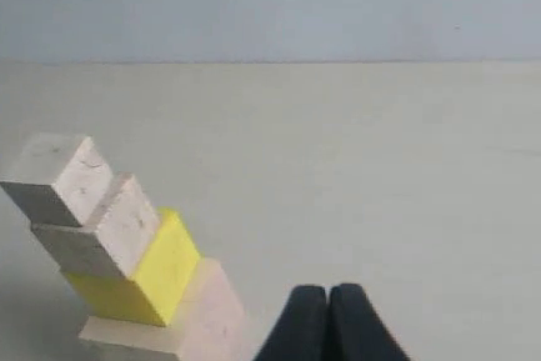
Query: If the yellow cube at pixel (145,299) were pulled directly toward the small wood cube at pixel (60,176), would it move to the left or right in the image?
A: right B: left
Result: B
Query: Pushing the small wood cube at pixel (60,176) away from the yellow cube at pixel (145,299): left or right, camera view?
A: left B: right
Result: A
